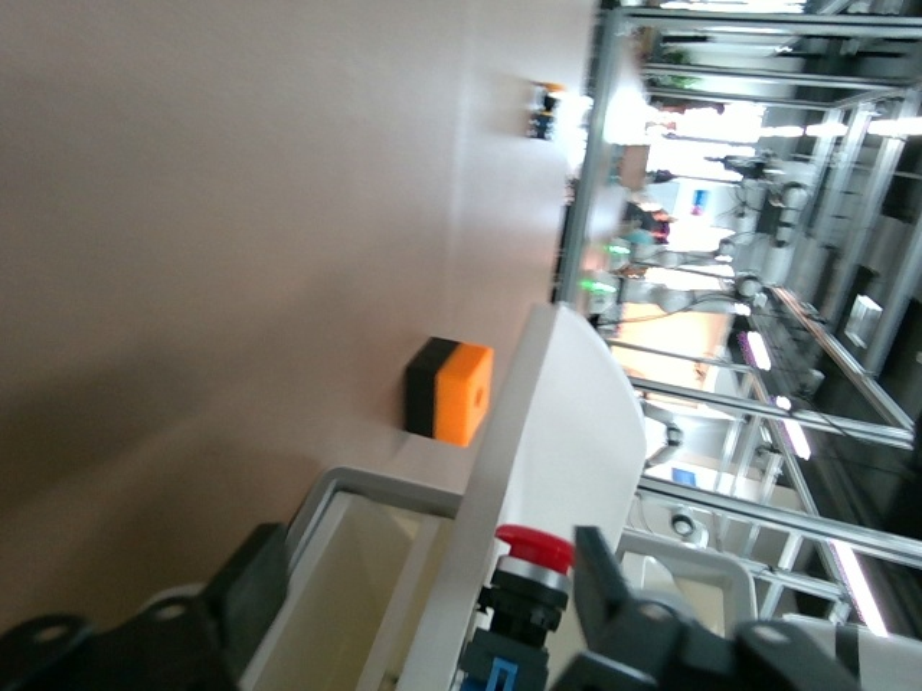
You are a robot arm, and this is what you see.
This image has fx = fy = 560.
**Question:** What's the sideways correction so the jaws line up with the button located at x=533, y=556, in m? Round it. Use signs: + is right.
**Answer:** 0.03

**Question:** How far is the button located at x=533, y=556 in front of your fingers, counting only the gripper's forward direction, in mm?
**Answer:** 31

